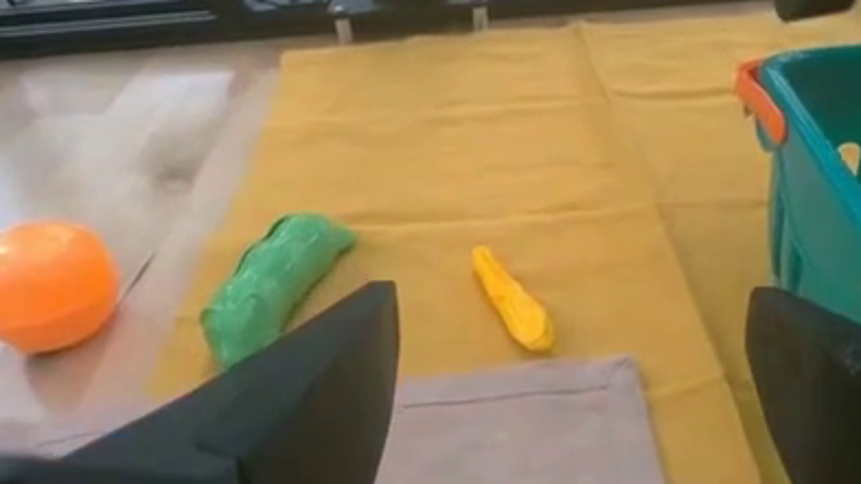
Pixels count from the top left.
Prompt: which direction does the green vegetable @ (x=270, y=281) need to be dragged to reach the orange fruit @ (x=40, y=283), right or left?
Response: left

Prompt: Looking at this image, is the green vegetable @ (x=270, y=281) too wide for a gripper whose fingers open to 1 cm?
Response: yes

